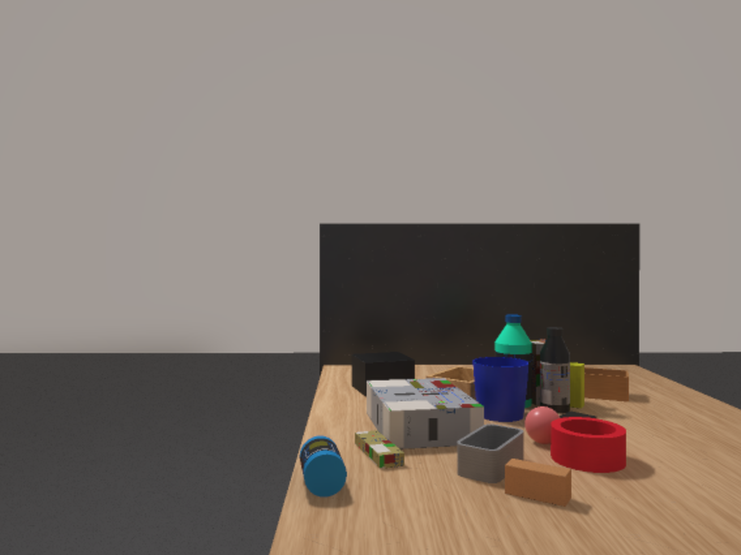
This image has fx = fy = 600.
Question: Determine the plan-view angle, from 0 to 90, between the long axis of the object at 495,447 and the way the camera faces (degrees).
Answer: ~34°

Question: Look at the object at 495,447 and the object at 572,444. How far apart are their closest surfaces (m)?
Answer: ~0.043 meters

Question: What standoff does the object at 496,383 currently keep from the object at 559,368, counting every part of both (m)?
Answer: ~0.043 meters

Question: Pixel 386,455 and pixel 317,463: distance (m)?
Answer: ~0.136 meters

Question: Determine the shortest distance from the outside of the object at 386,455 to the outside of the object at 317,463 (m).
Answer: ~0.059 meters

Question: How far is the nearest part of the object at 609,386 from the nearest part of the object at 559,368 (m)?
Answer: ~0.091 meters

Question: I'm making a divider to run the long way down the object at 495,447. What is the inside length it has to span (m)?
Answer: ~0.106 meters

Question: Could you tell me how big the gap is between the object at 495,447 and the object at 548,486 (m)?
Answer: ~0.019 meters

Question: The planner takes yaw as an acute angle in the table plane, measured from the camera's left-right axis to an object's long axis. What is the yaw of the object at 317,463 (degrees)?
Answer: ~79°

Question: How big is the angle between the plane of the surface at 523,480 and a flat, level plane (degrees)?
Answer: ~90°

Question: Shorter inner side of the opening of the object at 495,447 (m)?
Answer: ~0.051 meters

